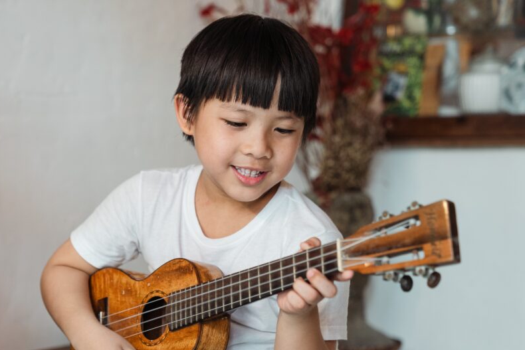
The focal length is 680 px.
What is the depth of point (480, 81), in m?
1.806
